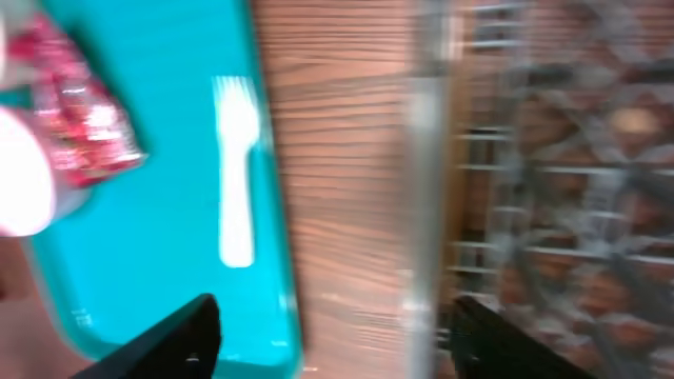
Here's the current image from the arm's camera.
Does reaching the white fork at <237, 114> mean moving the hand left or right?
left
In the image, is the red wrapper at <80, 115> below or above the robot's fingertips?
Above
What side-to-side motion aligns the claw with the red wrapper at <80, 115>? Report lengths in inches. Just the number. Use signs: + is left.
8
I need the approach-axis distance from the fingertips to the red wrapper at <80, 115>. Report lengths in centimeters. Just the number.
21
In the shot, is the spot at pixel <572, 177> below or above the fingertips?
Above
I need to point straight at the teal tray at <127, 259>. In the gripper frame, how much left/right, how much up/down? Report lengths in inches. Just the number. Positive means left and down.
[8, 6]
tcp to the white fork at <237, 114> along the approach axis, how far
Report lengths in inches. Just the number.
7
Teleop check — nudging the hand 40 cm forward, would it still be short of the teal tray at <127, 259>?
No
